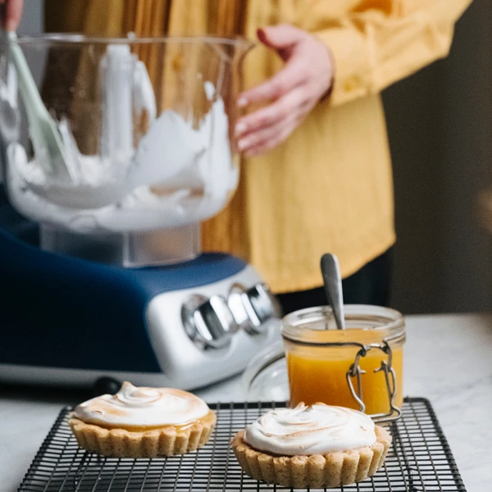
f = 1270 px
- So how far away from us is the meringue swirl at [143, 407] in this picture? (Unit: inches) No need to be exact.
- 34 inches
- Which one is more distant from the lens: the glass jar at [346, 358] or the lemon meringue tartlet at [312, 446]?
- the glass jar
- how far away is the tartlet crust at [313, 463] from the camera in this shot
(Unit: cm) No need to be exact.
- 78 centimetres
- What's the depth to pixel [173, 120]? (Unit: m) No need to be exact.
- 1.03 metres
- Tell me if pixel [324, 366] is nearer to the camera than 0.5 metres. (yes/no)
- no
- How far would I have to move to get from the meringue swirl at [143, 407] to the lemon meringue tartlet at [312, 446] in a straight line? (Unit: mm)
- 134 millimetres
